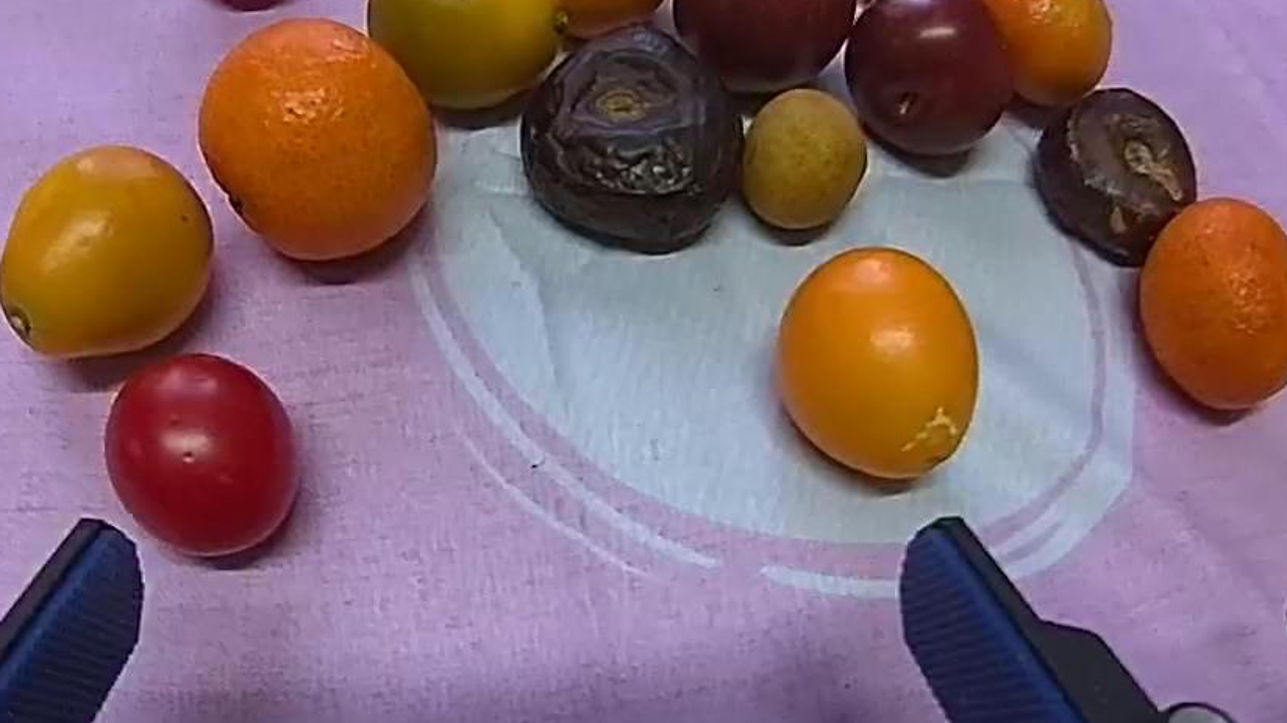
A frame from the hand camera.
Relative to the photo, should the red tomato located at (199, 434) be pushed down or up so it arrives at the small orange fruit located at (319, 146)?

Up.

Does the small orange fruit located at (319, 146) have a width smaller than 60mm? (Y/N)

Y.

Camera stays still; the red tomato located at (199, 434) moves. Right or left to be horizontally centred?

Right.

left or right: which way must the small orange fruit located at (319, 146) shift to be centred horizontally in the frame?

Right.

